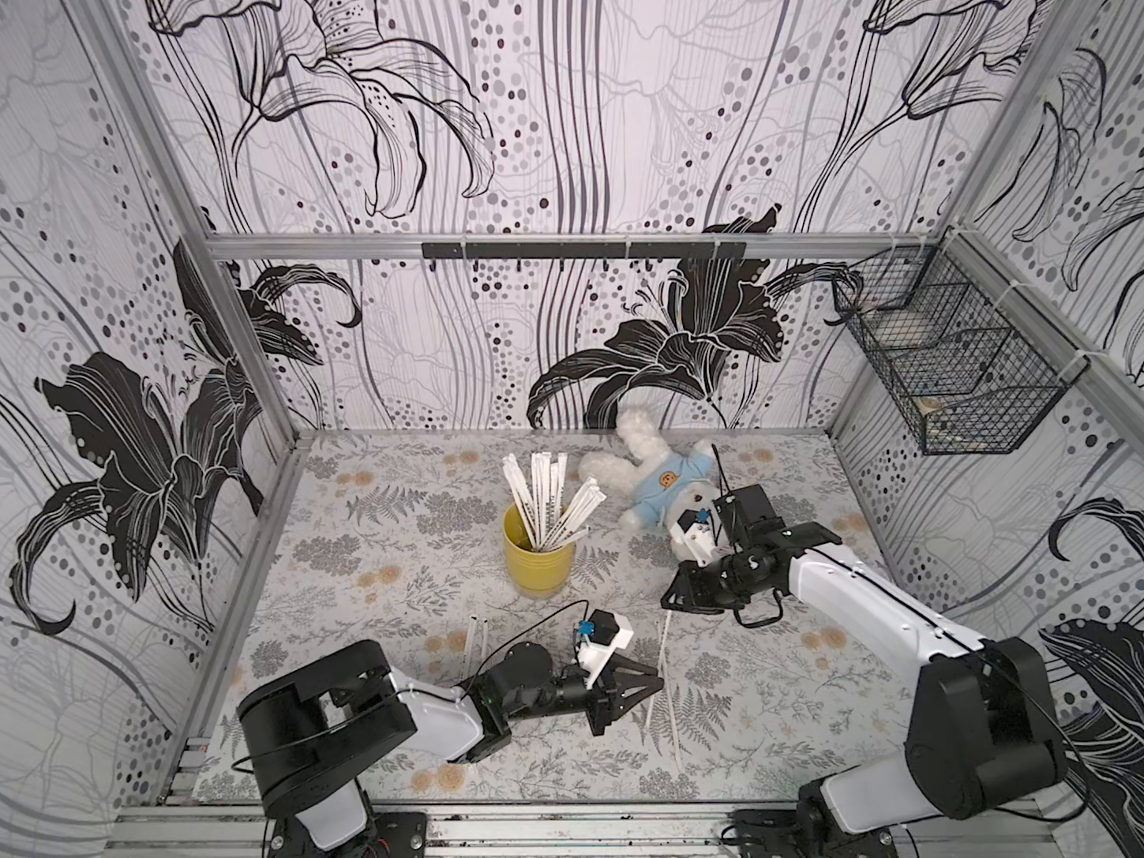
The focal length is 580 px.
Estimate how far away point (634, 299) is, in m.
1.04
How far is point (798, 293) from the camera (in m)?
1.04
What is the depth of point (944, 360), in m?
0.92
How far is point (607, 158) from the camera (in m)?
0.86
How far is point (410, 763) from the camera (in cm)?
82.3
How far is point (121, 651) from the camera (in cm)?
79.1
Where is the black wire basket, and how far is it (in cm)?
(963, 351), 90.5 cm
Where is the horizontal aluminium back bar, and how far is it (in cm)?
(570, 245), 94.9 cm
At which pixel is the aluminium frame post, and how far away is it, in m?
(103, 24), 0.701 m
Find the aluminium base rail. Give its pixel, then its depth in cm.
(458, 842), 76.5 cm
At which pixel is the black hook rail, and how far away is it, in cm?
(428, 250), 92.0 cm
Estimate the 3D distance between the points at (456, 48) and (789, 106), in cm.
46.3
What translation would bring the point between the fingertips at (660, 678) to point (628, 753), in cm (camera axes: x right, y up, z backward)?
-3.0, -13.3, -7.7
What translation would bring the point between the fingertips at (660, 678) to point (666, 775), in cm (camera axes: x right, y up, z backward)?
2.1, -15.5, -5.6
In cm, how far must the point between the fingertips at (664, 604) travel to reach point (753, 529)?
21.6
